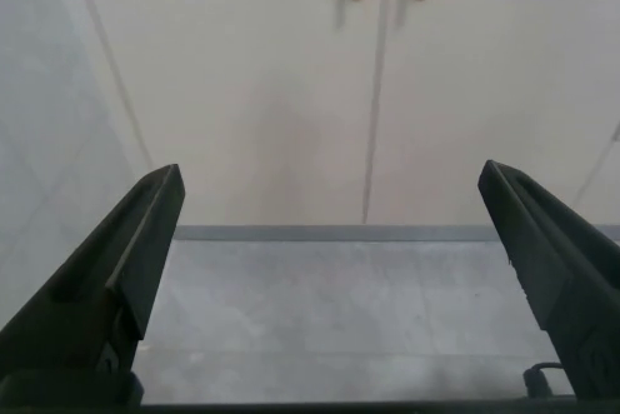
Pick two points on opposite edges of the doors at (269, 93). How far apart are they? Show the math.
Real span ≈ 39.7 cm
Edge pixels: (129, 93), (371, 93)
Span in pixels = 371 − 129 = 242 px
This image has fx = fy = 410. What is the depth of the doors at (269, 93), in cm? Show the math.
Distance from the camera = focal length × real span ÷ span in pixels = 410 × 39.7 ÷ 242 = 67.3 cm
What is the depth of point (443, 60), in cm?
61.2
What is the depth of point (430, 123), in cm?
68.8
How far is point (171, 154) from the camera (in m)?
0.75
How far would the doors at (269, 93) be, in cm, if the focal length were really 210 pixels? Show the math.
Distance from the camera = focal length × real span ÷ span in pixels = 210 × 39.7 ÷ 242 = 34.5 cm
